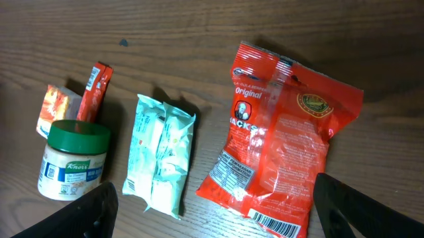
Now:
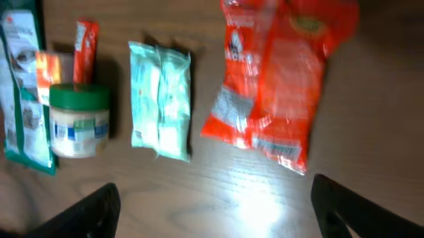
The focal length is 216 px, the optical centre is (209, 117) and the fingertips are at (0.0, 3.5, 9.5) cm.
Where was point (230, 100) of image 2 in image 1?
[230, 164]
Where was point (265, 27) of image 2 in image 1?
[272, 100]
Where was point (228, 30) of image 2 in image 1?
[236, 97]
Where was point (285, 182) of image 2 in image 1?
out of view
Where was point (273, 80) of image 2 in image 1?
[276, 154]
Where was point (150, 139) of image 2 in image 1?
[143, 190]
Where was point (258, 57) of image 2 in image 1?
[262, 128]
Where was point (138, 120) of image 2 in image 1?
[134, 169]
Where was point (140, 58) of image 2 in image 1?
[146, 108]
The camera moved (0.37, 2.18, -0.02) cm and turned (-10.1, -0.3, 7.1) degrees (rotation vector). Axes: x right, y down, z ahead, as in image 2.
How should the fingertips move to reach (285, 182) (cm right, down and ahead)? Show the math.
Match in image 1: out of view, so can't triangulate
Depth ≈ 22.6 cm
Right of the camera = (x − centre x) × depth ÷ focal length = (285 − 209) × 22.6 ÷ 216 = 8.0 cm
Down from the camera = (y − centre y) × depth ÷ focal length = (182 − 117) × 22.6 ÷ 216 = 6.8 cm
Offset = (right, down, depth) − fingertips = (8.0, 6.8, 22.6) − (0.0, 3.5, 9.5) = (8.0, 3.3, 13.1) cm
Between the fingers? no
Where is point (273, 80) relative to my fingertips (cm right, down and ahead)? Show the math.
Match in image 1: (276, 154)
Lens distortion: small
Corrected for the turn = (276, 154) rotated by (10.1, 0.3, -7.1) degrees = (278, 107)
Disparity in y = 107 − 80 = 27 px
Pixels from centre = 107 − 117 = -10 px
Depth = (focal length × move down − pixels from centre × move ahead) ÷ disparity = (216 × 2.18 − (-10) × (-0.02)) ÷ 27 = (470.88 − 0.2) ÷ 27 = 470.68 ÷ 27 = 17.4 cm
Right of the camera = (x − centre x) × depth ÷ focal length = (273 − 209) × 17.4 ÷ 216 = 5.2 cm
Down from the camera = (y − centre y) × depth ÷ focal length = (80 − 117) × 17.4 ÷ 216 = -3.0 cm
Offset = (right, down, depth) − fingertips = (5.2, -3.0, 17.4) − (0.0, 3.5, 9.5) = (5.2, -6.5, 7.9) cm
Between the fingers? no
